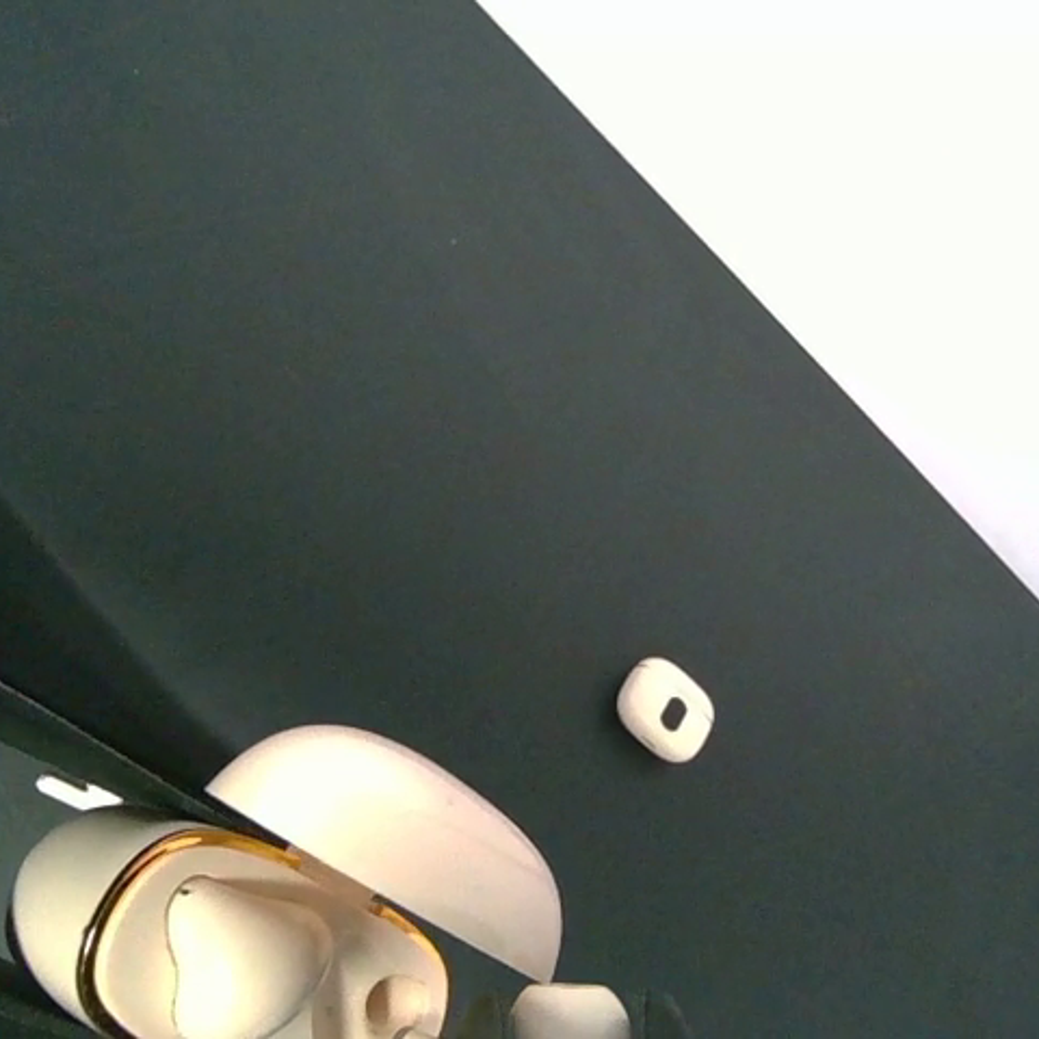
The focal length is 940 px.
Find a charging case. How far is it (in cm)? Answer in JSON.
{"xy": [200, 931], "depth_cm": 9.5}
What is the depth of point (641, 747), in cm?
50.5
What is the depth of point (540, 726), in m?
0.480
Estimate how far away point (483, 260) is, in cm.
57.9
